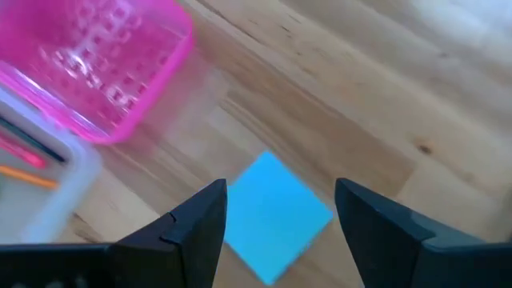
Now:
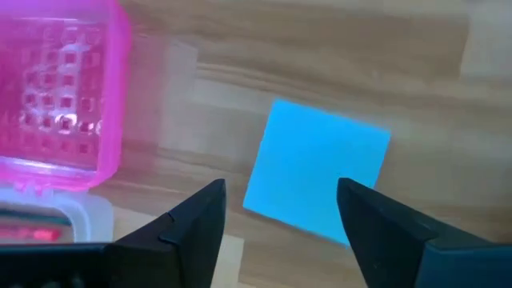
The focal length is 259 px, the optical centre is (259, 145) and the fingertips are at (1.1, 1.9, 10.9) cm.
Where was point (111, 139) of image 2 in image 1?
[133, 118]
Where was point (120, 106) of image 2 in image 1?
[154, 98]
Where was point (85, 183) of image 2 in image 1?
[93, 138]
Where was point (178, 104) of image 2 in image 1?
[194, 117]
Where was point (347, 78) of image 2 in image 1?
[321, 160]
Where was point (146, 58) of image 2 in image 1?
[191, 73]
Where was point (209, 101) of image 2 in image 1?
[218, 126]
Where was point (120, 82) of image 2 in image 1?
[165, 81]
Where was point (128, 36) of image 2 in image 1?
[188, 51]
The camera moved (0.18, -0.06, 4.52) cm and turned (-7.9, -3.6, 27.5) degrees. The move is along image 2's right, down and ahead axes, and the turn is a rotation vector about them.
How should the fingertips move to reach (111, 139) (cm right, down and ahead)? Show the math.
Match in image 1: (133, 118)
Lens distortion: small
Corrected for the turn = (133, 118) rotated by (7.9, 3.6, -27.5) degrees = (145, 141)
Disparity in x = 145 − 111 = 34 px
Pixels from centre = 145 − 259 = -114 px
Depth = (focal length × move right − pixels from centre × move ahead) ÷ disparity = (259 × 0.18 − (-114) × 4.52) ÷ 34 = (46.62 − (-515.28)) ÷ 34 = 561.9 ÷ 34 = 16.5 cm
Right of the camera = (x − centre x) × depth ÷ focal length = (111 − 259) × 16.5 ÷ 259 = -9.4 cm
Down from the camera = (y − centre y) × depth ÷ focal length = (139 − 145) × 16.5 ÷ 259 = -0.4 cm
From the fingertips = (right, down, depth) − fingertips = (-9.4, -0.4, 16.5) − (1.1, 1.9, 10.9) = (-10.5, -2.3, 5.6) cm
Would closing now pinch that exact spot? no
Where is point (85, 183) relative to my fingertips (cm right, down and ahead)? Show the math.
Match in image 1: (93, 138)
Lens distortion: small
Corrected for the turn = (93, 138) rotated by (7.9, 3.6, -27.5) degrees = (122, 175)
Disparity in x = 122 − 85 = 37 px
Pixels from centre = 122 − 259 = -137 px
Depth = (focal length × move right − pixels from centre × move ahead) ÷ disparity = (259 × 0.18 − (-137) × 4.52) ÷ 37 = (46.62 − (-619.24)) ÷ 37 = 665.86 ÷ 37 = 18.0 cm
Right of the camera ≈ -12.3 cm
Down from the camera ≈ 2.7 cm
From the fingertips = (right, down, depth) − fingertips = (-12.3, 2.7, 18.0) − (1.1, 1.9, 10.9) = (-13.4, 0.8, 7.1) cm
Would closing now pinch that exact spot? no
